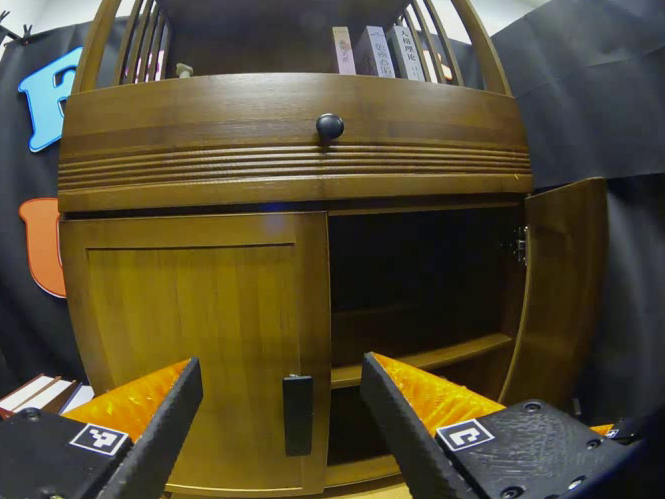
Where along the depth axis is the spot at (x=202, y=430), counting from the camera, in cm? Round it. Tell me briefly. The spot at (x=202, y=430) is at a depth of 30 centimeters.
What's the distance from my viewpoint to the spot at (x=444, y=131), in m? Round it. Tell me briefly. The camera sees the spot at (x=444, y=131) at a depth of 0.33 meters.
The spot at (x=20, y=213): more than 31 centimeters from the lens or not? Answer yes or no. yes
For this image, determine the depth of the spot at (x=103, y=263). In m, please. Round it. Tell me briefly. The depth of the spot at (x=103, y=263) is 0.24 meters.
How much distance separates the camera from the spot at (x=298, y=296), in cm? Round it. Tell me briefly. The depth of the spot at (x=298, y=296) is 31 centimeters.
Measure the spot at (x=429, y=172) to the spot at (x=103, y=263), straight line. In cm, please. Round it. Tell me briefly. The 3D distance between the spot at (x=429, y=172) and the spot at (x=103, y=263) comes to 35 centimeters.
